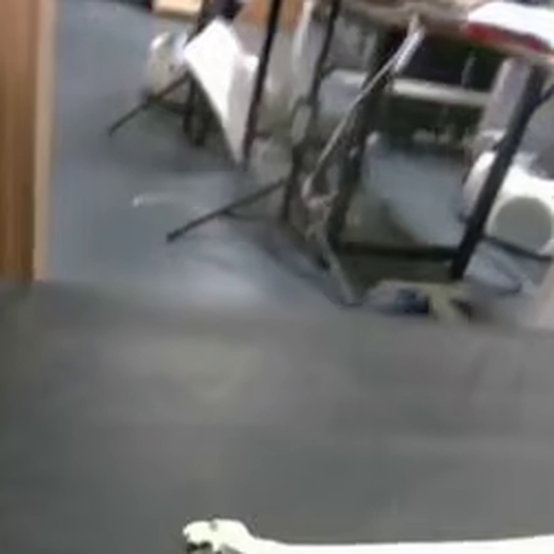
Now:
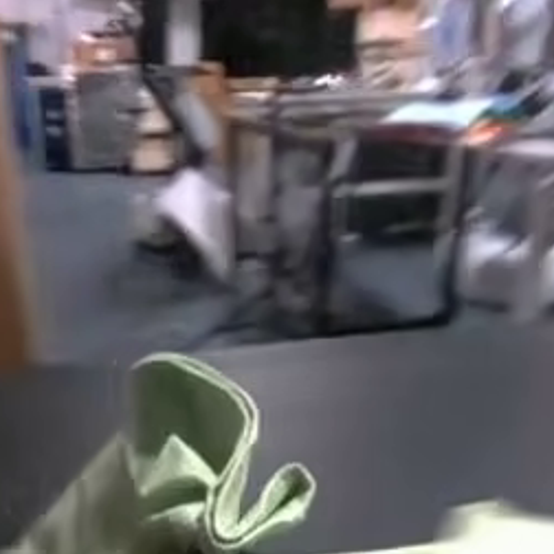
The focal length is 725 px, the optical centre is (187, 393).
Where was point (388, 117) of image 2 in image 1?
[468, 14]
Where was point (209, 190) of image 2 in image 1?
[237, 50]
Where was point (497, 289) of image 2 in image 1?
[524, 233]
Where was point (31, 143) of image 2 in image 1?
out of view
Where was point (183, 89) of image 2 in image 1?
out of view
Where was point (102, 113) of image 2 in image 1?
out of view
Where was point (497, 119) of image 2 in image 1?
out of view
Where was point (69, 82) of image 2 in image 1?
out of view
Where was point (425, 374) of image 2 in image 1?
out of view
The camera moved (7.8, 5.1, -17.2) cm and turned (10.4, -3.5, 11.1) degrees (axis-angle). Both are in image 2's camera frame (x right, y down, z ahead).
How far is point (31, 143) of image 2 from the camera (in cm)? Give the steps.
In image 1: out of view, so can't triangulate
Depth ~ 680.4 cm
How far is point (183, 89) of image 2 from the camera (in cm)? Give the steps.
In image 1: out of view, so can't triangulate
Depth ~ 365.8 cm
